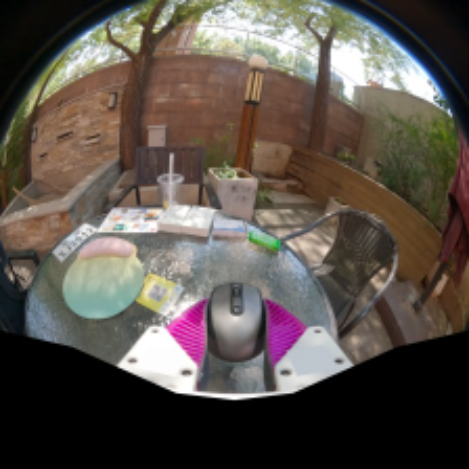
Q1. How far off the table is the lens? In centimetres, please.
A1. 30.3 cm.

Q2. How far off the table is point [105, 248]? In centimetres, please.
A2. 2.1 cm.

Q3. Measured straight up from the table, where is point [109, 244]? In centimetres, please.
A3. 2.6 cm.

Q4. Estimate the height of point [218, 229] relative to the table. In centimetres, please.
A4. 1.7 cm.

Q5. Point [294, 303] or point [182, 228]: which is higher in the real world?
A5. Point [182, 228].

